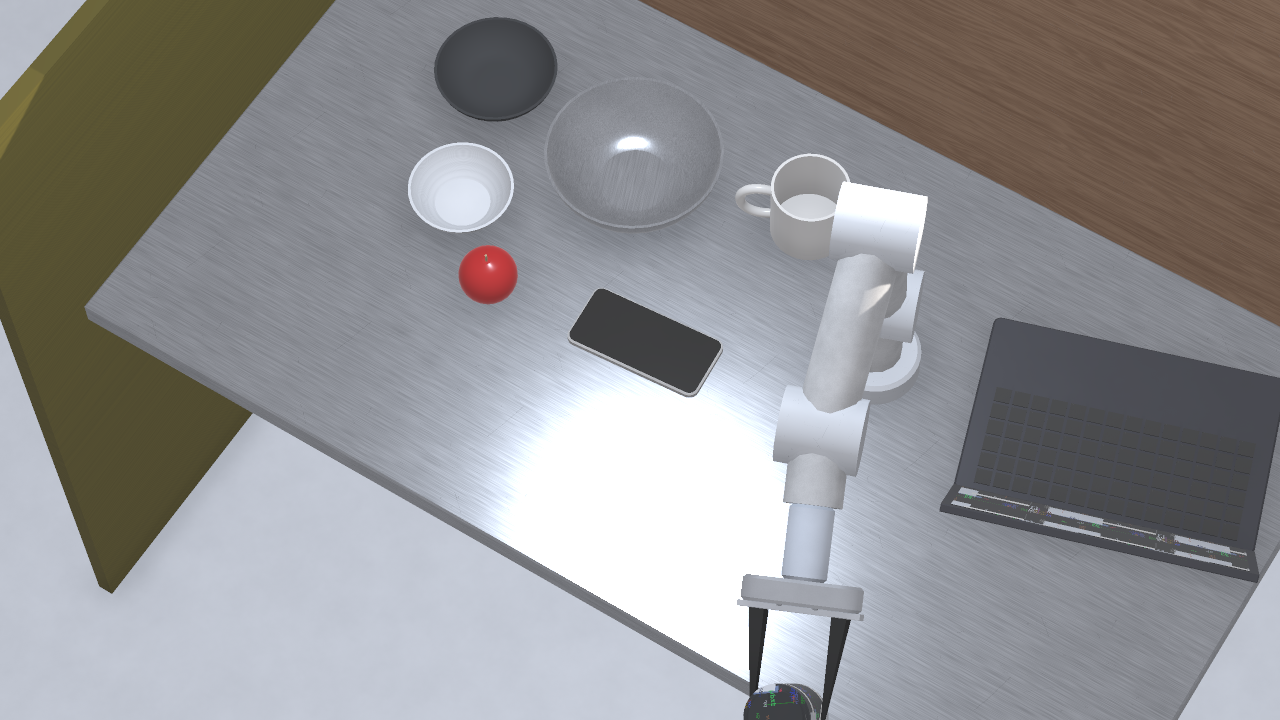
The bowl near (460, 187) is at a depth of 350 centimetres.
The spot at (301, 150) is at a depth of 354 centimetres.
The phone near (645, 342) is at a depth of 340 centimetres.
The laptop near (1119, 448) is at a depth of 333 centimetres.
The spot at (310, 533) is at a depth of 421 centimetres.
